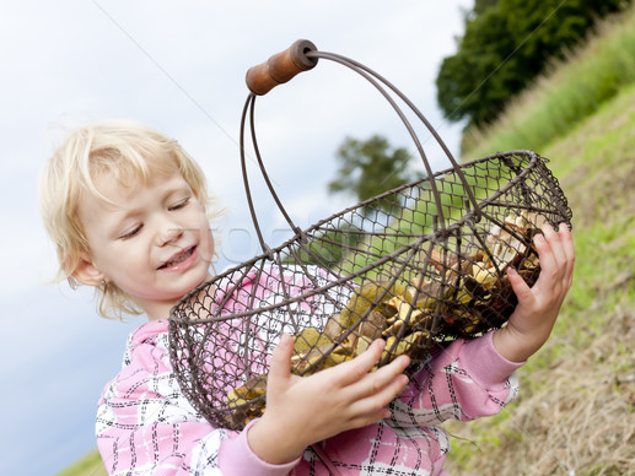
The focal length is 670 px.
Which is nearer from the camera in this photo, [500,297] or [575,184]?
[500,297]

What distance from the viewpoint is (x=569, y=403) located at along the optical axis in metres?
2.04

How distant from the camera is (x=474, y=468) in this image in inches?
86.3

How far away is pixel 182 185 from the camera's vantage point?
1.34 m

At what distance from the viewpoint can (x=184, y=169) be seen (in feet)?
5.05

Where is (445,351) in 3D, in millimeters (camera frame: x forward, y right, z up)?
(1147, 220, -196)

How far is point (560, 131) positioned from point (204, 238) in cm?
715

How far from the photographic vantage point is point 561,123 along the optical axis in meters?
7.71

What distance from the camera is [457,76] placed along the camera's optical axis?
1785cm

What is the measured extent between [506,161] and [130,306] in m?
0.93

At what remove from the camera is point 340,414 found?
2.76ft

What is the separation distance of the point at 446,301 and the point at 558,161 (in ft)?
17.2

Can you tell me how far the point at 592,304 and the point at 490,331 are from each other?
5.27ft

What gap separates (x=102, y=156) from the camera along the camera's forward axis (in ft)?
4.38

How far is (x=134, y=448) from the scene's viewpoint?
114cm

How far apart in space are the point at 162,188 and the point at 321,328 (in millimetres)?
470

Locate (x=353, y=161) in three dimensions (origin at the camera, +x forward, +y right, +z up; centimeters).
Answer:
(1819, 97, 209)

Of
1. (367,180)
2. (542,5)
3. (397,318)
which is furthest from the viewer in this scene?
(367,180)

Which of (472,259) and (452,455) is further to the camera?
(452,455)

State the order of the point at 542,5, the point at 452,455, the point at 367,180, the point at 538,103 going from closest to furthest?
the point at 452,455
the point at 538,103
the point at 542,5
the point at 367,180

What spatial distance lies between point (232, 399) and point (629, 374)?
1.41 metres

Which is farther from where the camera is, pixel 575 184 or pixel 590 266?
pixel 575 184

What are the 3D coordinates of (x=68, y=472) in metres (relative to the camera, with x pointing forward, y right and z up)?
(7.76, -2.87, -2.71)
